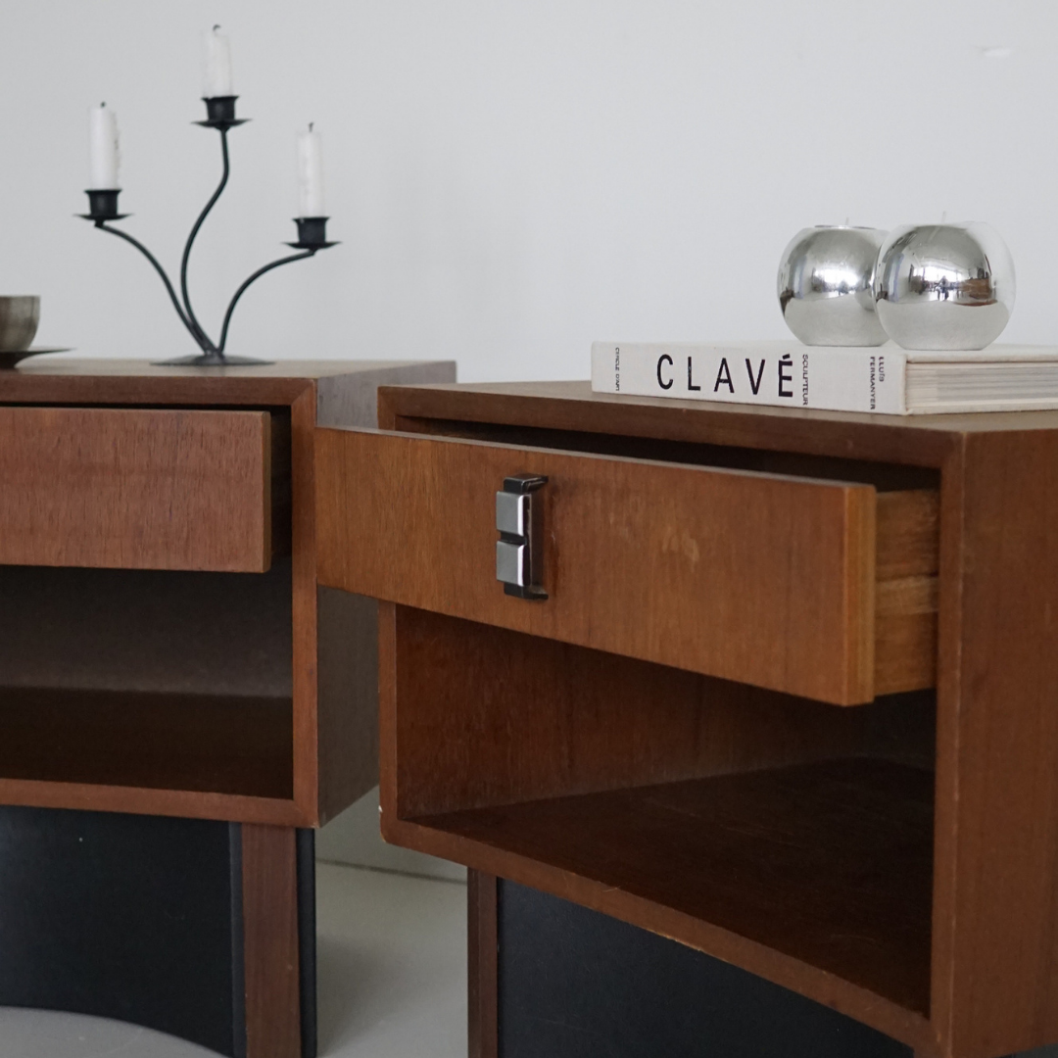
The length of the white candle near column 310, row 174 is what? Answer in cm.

7 centimetres or so.

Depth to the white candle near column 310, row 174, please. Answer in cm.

It's 180 centimetres away.

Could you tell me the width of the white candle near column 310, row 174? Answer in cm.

The white candle near column 310, row 174: about 2 centimetres.

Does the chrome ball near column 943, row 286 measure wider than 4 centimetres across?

Yes.

